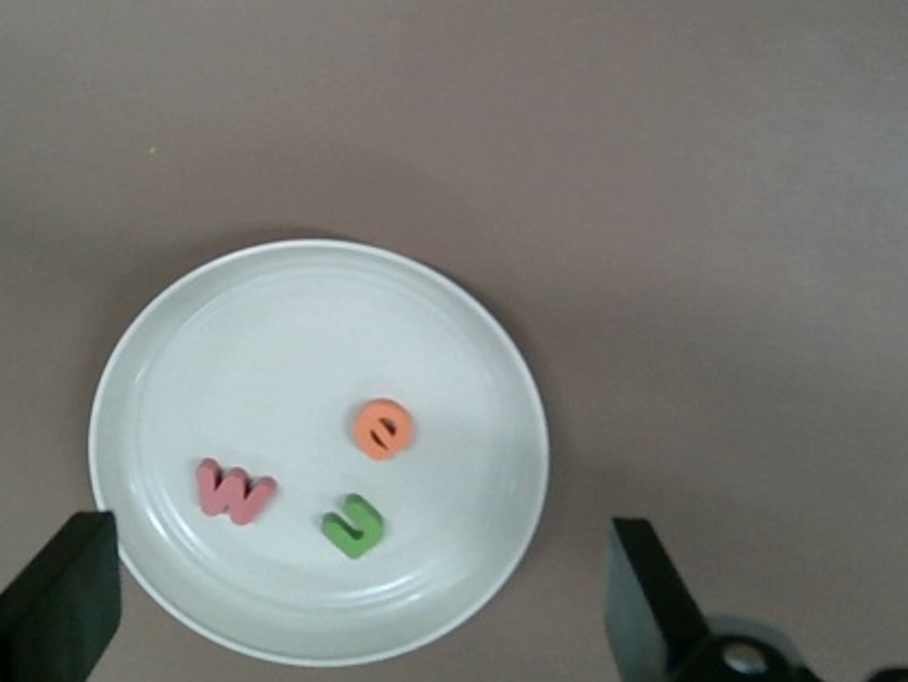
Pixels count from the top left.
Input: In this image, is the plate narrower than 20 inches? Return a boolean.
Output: True
